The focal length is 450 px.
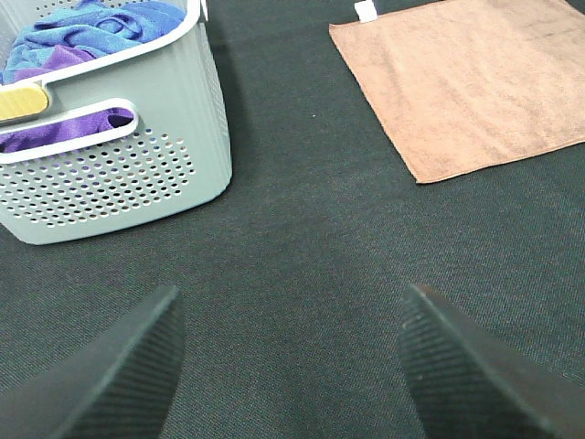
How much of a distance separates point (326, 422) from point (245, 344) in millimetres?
89

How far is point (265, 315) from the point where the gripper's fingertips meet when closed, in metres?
0.281

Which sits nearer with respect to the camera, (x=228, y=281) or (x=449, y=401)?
(x=449, y=401)

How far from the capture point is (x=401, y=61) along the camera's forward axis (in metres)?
0.602

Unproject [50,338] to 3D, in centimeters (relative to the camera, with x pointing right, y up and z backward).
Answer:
(-21.1, -12.3, -40.1)

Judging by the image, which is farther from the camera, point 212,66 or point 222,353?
point 212,66

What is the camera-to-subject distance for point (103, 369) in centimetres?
7.8

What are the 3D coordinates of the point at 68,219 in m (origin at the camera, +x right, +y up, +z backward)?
(-0.213, -0.020, -0.435)

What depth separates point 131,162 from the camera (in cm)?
40.2

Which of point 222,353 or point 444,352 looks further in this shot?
point 222,353

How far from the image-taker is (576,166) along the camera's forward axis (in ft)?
1.502

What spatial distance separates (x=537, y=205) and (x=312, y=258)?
0.221m

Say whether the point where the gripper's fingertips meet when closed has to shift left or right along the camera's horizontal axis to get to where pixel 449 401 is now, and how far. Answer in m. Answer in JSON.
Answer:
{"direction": "right", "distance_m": 0.032}

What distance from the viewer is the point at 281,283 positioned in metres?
0.410

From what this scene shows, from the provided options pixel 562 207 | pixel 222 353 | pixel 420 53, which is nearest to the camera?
pixel 222 353

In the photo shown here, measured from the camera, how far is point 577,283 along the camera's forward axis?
37.9cm

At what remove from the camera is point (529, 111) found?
0.515 m

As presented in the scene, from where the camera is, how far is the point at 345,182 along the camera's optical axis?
479mm

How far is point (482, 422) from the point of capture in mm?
78

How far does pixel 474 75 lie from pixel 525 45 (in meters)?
0.094

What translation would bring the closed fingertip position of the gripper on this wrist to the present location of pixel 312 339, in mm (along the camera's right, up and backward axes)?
(18, -84, -253)

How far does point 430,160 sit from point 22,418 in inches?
18.39

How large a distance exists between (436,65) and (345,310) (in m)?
0.365

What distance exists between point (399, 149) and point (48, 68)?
1.260 feet

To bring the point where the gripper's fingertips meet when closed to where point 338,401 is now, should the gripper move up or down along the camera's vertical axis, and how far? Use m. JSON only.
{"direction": "down", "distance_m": 0.120}

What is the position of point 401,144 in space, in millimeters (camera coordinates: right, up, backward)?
(124, 61, -505)

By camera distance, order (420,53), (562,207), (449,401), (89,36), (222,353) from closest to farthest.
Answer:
(449,401)
(222,353)
(562,207)
(89,36)
(420,53)
